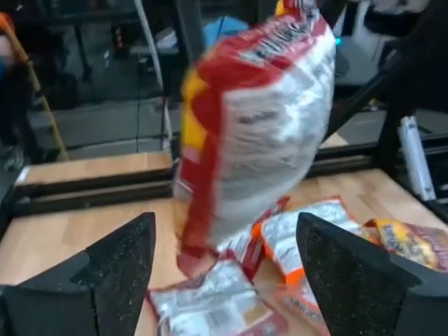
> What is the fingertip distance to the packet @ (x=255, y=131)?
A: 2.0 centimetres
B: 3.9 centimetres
B
